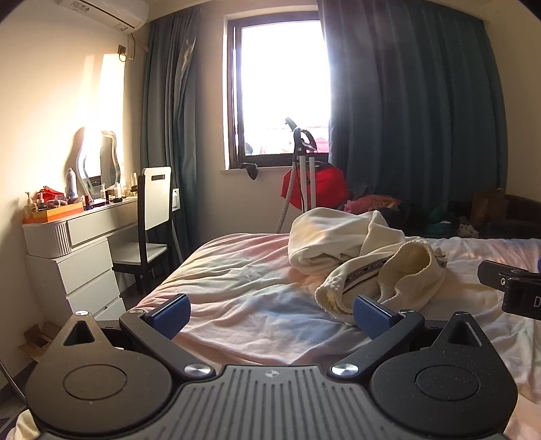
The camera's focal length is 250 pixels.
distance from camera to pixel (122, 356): 6 cm
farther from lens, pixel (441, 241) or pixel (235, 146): pixel (235, 146)
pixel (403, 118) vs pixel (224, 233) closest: pixel (403, 118)
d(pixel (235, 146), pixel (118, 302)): 145 cm
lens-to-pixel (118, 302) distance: 114 cm
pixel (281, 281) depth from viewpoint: 56 cm
